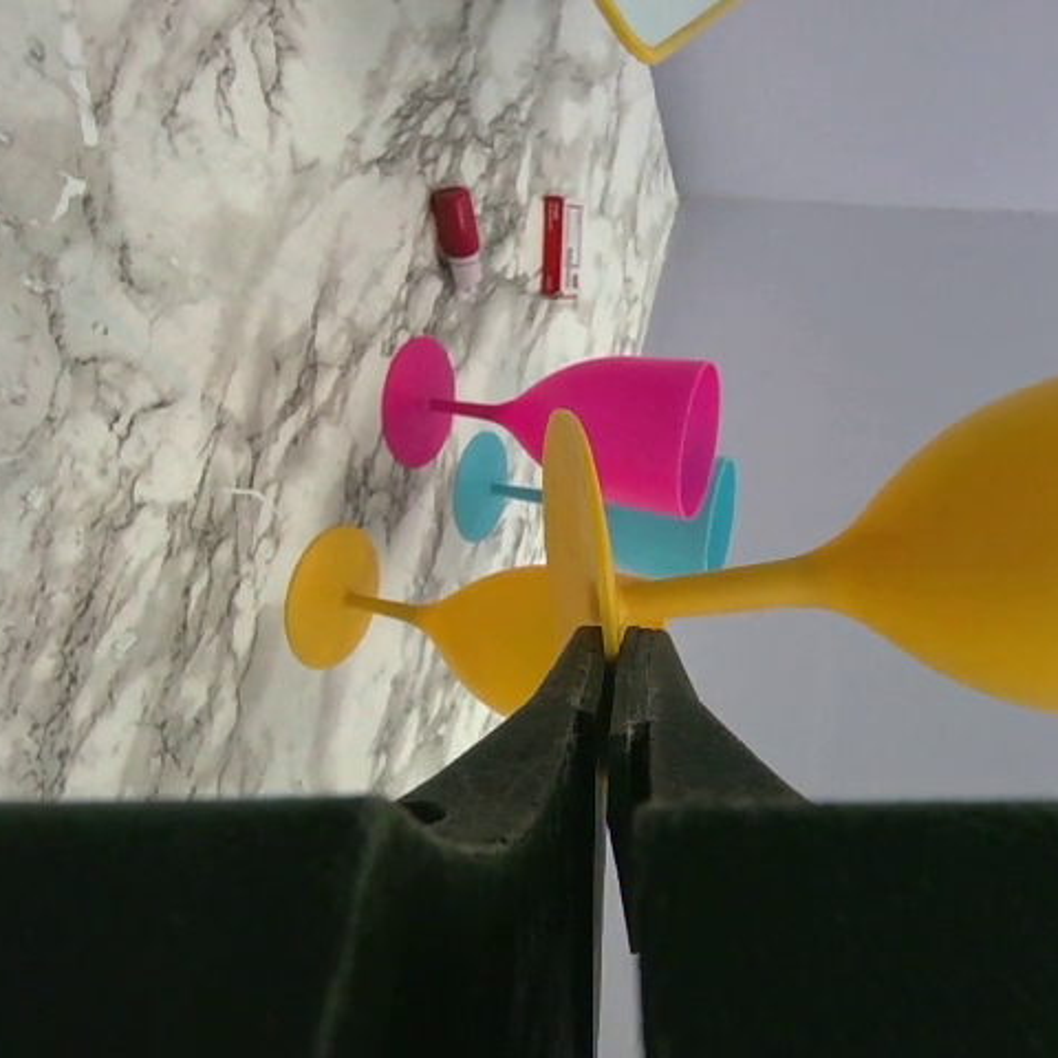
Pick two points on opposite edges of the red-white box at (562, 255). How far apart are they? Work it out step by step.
Actual size ≈ 6.7 cm
Edge pixels: (562, 197), (562, 296)
Apparent size = 296 - 197 = 99 px
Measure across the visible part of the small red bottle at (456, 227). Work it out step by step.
Actual size ≈ 5.9 cm
Edge pixels: (448, 189), (472, 292)
Apparent size = sqrt((472 - 448)^2 + (292 - 189)^2) = 106 px
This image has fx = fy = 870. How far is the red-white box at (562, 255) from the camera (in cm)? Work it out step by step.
Distance from the camera = focal length * actual size / apparent size = 870 * 6.7 / 99 = 58.9 cm
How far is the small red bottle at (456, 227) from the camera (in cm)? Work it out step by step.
Distance from the camera = focal length * actual size / apparent size = 870 * 5.9 / 106 = 48.4 cm
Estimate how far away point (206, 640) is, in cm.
36.2
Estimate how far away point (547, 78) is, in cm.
58.0
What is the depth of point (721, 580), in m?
0.17
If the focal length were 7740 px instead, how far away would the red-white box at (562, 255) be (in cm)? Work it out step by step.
Distance from the camera = focal length * actual size / apparent size = 7740 * 6.7 / 99 = 523.8 cm
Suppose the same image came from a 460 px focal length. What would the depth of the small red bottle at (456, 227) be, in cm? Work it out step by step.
Distance from the camera = focal length * actual size / apparent size = 460 * 5.9 / 106 = 25.6 cm
